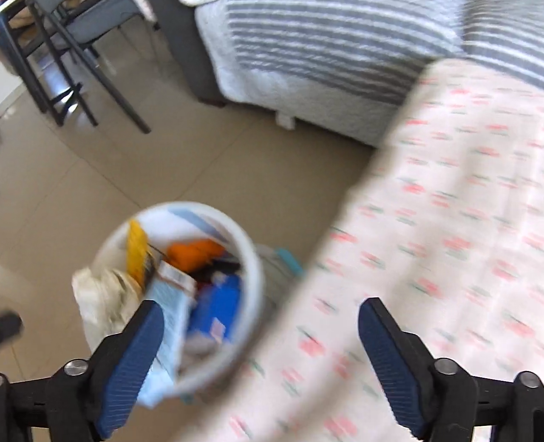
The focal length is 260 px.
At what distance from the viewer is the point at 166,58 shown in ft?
4.440

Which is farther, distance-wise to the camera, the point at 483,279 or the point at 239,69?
the point at 239,69

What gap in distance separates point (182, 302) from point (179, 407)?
0.427 meters

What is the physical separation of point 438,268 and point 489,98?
8.19 inches

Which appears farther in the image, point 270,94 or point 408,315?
point 270,94

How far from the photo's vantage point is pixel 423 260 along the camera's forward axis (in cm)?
18.9

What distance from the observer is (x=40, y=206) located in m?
0.947

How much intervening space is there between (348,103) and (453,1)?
0.307 metres

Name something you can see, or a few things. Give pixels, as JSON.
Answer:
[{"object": "orange scrap", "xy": [194, 255]}]

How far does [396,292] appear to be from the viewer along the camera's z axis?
18.4 centimetres

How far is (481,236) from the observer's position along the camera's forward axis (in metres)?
0.185

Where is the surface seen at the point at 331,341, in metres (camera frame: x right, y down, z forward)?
(0.038, 0.075, 0.177)

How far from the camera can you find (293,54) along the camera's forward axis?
516 mm

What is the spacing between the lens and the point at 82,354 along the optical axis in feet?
1.935

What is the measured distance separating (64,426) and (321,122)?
27.76 inches

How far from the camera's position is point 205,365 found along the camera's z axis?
197 millimetres

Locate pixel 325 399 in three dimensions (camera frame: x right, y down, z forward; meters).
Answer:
(0.033, 0.107, 0.158)
